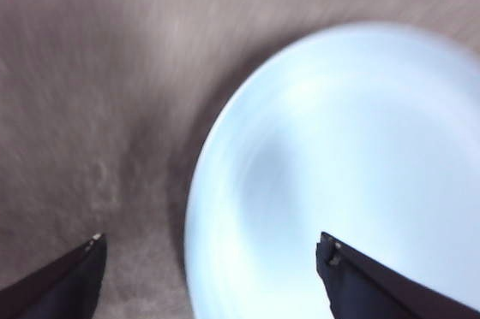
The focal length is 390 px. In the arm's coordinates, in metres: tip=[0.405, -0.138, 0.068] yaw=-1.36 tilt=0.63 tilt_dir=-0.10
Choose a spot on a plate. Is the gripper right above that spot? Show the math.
Plate: at (347, 139)
Going straight down, the gripper lands at: (193, 250)
Error right in the image ≈ 0.083 m
Error up in the image ≈ 0.058 m
Image right, in the arm's axes = (cos(yaw), sin(yaw)) = (cos(-1.36), sin(-1.36)) = (0.209, -0.978)
Image up, in the arm's axes = (-sin(yaw), cos(yaw)) = (0.978, 0.209)
Move = error right × image right + error up × image up = 0.083 × (0.209, -0.978) + 0.058 × (0.978, 0.209) = (0.074, -0.069) m
New position = tip + move = (0.405, -0.138) + (0.074, -0.069) = (0.479, -0.207) m
Length of the move = √(0.074² + (-0.069)²) = 0.101 m
Lined up (within 0.02 m)? 0.101 ≥ 0.02, so no
